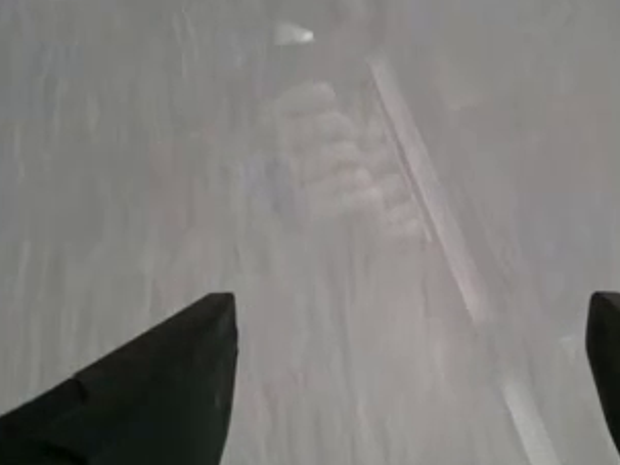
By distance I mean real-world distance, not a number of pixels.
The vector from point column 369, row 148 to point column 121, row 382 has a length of 17.2 centimetres.
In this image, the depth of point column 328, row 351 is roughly 19.9 centimetres.
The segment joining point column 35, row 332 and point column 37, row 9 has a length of 15.3 centimetres.
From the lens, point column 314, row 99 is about 25.0 centimetres away.
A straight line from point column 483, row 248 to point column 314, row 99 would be 8.6 centimetres long.
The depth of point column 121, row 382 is 7.6 centimetres.
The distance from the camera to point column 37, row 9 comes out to 28.9 centimetres.
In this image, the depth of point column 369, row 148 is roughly 23.6 centimetres.
